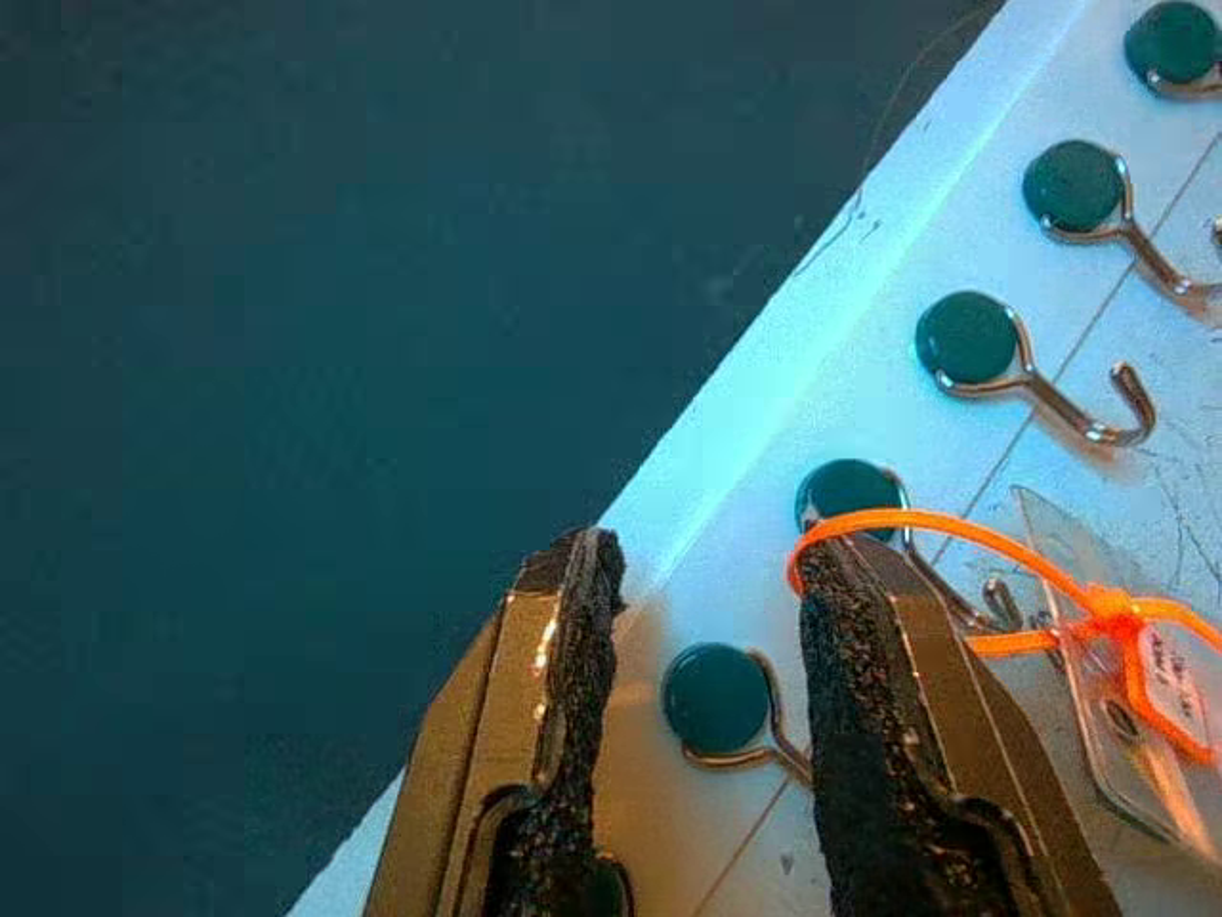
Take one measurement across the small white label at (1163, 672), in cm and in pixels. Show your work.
Physical size ≈ 2.1 cm
Endpoints: (1145, 626), (1190, 736)
Size in the image = √((1190 - 1145)² + (736 - 626)²) = 119 px
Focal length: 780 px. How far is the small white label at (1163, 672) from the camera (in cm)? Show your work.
Depth = focal length × physical size / size in the image = 780 × 2.1 / 119 = 13.8 cm
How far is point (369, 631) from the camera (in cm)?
14.3
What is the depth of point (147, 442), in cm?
14.9
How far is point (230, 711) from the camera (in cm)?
14.0
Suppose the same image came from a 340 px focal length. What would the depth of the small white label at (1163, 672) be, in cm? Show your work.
Depth = focal length × physical size / size in the image = 340 × 2.1 / 119 = 6.0 cm
